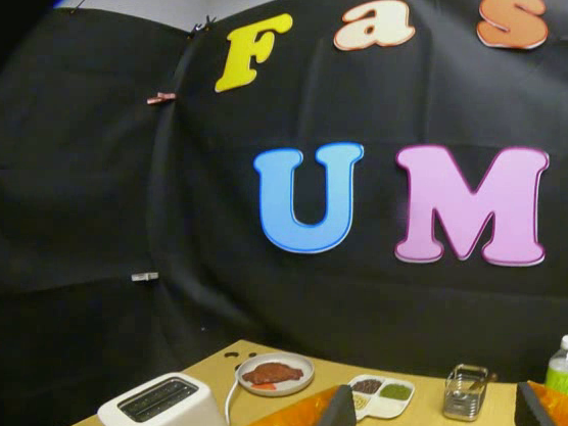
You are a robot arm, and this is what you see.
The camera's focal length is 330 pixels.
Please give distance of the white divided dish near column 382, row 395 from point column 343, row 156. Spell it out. six hundred sixty-two millimetres
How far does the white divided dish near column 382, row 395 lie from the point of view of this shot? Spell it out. five hundred ninety-five millimetres
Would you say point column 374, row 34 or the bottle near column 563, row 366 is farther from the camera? point column 374, row 34
